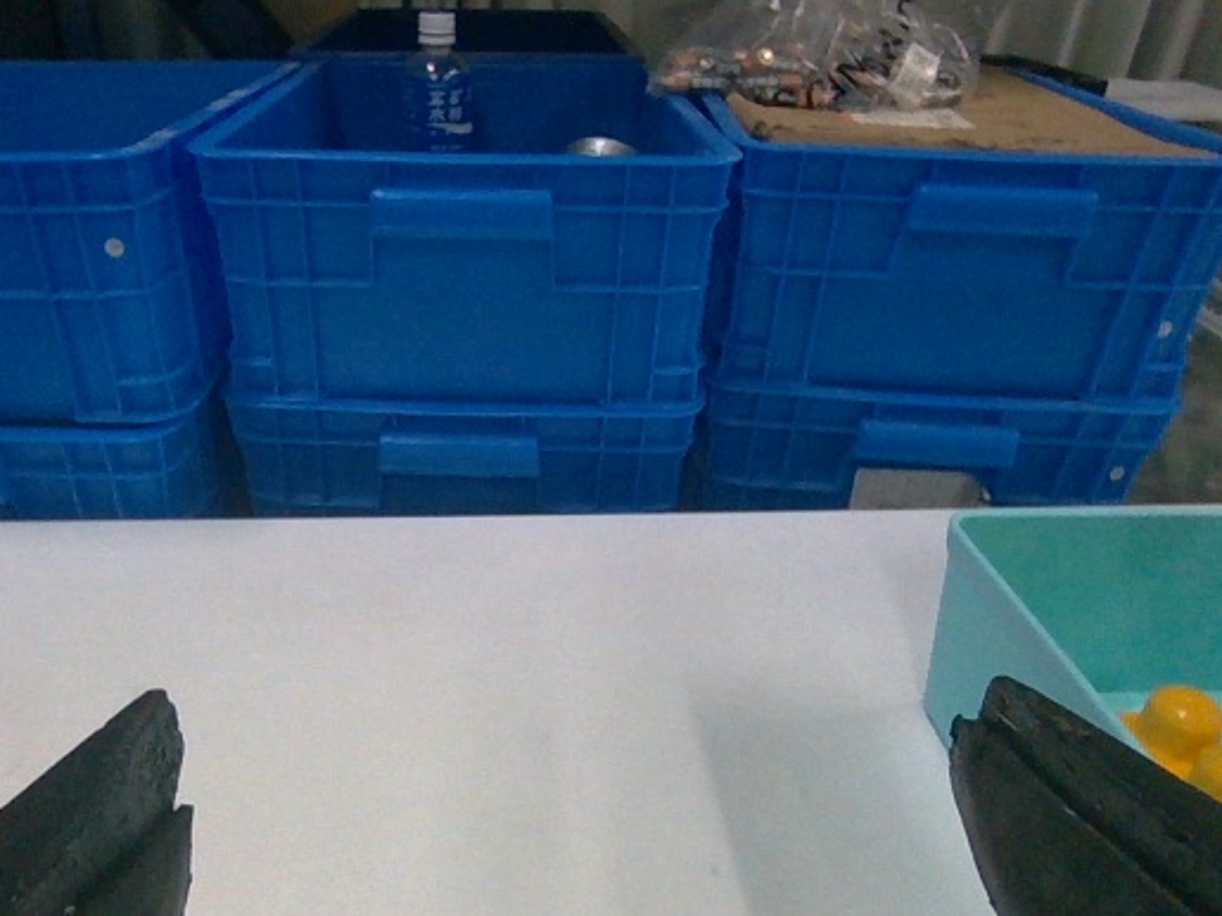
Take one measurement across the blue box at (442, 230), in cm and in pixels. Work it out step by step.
Actual span: about 29.0 cm
Edge pixels: (219, 230), (713, 230)
Apparent span = 713 - 219 = 494 px
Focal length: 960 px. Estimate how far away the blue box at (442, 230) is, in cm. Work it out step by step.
Distance from the camera = focal length * actual span / apparent span = 960 * 29.0 / 494 = 56.4 cm
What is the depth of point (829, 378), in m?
0.65
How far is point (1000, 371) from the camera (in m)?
0.64
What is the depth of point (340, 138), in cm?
91.4
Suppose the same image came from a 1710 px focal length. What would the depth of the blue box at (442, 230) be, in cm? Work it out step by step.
Distance from the camera = focal length * actual span / apparent span = 1710 * 29.0 / 494 = 100.4 cm
